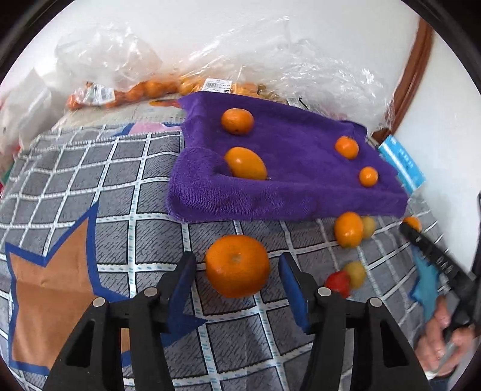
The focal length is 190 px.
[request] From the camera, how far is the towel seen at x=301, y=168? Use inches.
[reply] That's 8.6 inches.
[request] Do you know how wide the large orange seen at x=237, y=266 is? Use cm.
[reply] My estimate is 3.7 centimetres.
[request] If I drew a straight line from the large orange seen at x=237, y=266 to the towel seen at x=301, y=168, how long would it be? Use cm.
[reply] ~16.7 centimetres
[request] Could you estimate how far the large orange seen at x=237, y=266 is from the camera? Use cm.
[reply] I'd estimate 9.7 centimetres.
